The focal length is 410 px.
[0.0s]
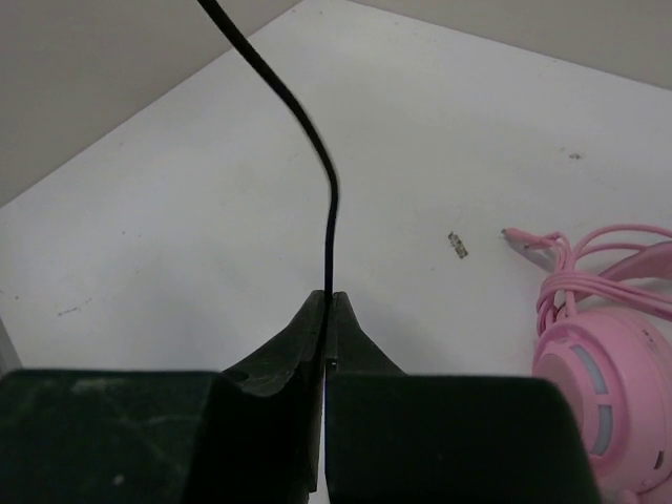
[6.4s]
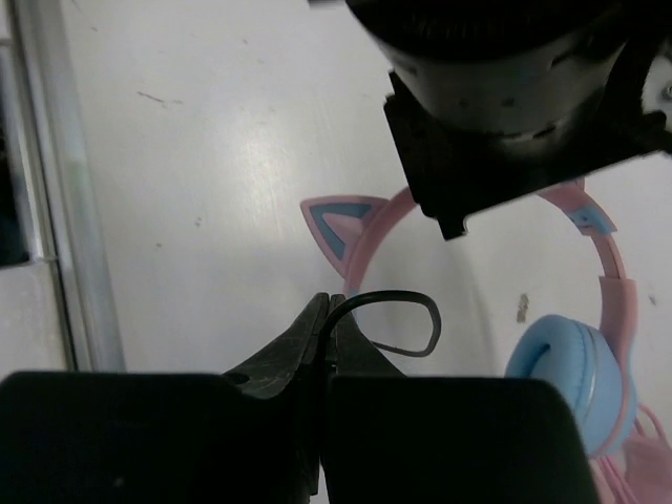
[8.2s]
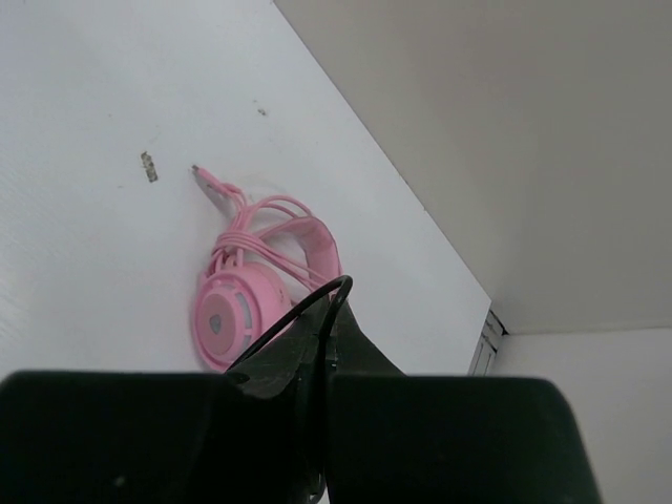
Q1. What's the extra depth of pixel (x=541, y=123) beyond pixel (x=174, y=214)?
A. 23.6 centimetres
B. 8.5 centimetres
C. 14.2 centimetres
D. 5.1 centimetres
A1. B

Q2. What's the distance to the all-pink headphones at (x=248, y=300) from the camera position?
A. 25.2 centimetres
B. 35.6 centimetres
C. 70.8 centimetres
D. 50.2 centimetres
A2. B

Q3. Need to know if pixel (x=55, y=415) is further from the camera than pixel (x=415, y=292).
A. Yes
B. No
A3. B

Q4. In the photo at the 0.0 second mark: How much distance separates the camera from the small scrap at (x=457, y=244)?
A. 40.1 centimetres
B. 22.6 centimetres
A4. A

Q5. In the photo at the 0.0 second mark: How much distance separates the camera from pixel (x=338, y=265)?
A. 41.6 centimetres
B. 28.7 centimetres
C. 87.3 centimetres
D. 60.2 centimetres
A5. A

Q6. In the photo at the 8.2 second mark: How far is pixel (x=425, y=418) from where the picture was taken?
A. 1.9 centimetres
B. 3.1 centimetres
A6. B

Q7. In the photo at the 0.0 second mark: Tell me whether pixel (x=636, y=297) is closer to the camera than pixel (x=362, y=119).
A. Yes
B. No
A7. A

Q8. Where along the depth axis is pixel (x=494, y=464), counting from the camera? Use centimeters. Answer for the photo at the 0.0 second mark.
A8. 2.9 centimetres

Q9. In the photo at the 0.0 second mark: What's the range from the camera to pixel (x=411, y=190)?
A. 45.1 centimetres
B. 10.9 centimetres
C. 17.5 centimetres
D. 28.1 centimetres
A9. A

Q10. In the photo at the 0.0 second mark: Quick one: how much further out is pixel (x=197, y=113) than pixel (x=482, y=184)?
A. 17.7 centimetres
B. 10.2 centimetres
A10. A

